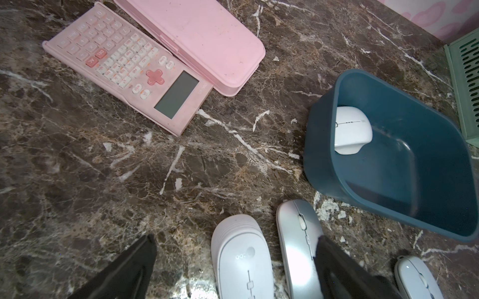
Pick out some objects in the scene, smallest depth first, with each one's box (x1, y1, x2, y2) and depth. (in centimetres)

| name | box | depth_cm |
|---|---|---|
| white computer mouse | [211, 214, 274, 299] | 16.4 |
| pink calculator | [43, 2, 213, 136] | 18.5 |
| silver computer mouse | [276, 199, 324, 299] | 19.5 |
| pink case | [115, 0, 265, 96] | 20.9 |
| white computer mouse | [394, 256, 444, 299] | 22.5 |
| white computer mouse | [334, 106, 372, 155] | 23.7 |
| dark blue plastic bin | [304, 70, 479, 241] | 28.8 |

